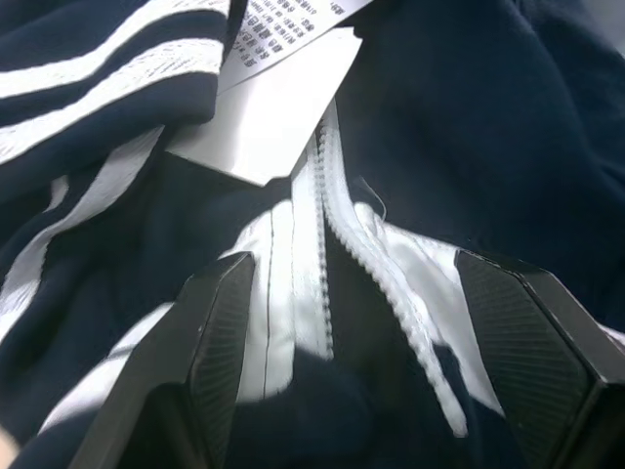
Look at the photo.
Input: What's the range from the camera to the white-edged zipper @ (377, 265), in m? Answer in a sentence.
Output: The depth of the white-edged zipper @ (377, 265) is 0.103 meters.
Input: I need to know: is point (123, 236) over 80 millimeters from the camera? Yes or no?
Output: yes
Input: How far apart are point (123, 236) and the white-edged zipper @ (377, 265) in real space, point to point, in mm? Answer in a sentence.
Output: The actual distance between point (123, 236) and the white-edged zipper @ (377, 265) is close to 76 millimeters.
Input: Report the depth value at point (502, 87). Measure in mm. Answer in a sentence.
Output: From where the picture was taken, point (502, 87) is about 111 millimeters away.
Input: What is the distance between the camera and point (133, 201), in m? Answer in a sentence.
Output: From the viewpoint of this photo, point (133, 201) is 0.115 meters away.
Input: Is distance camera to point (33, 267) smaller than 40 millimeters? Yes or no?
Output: no
